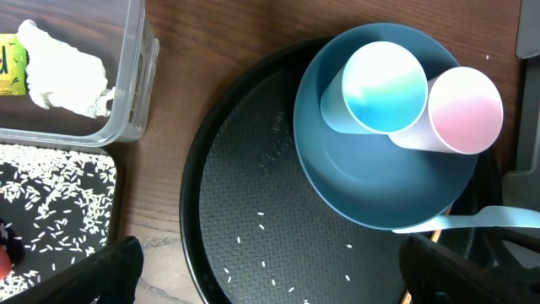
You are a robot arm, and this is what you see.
<question>Teleop check — nudging the hand 400 mm forward, would it still be short of the white tissue?</question>
<answer>no</answer>
<question>Along the tool's pointing axis, how far past the tip is the round black tray at (x=245, y=181)?</question>
<answer>170 mm</answer>
<question>how far ahead along the gripper direction is the light-blue cup at (x=374, y=100)</question>
<answer>194 mm</answer>
<question>Is the round black tray at (x=245, y=181) right of the gripper or left of it?</question>
<answer>left</answer>
<question>How far must the jaws travel forward to reach the level of the pink cup at (x=456, y=127)?</question>
<answer>149 mm</answer>
<question>Does the end effector need a leftward or rightward shift to align with the pink cup at (x=456, y=127)?</question>
<answer>right</answer>
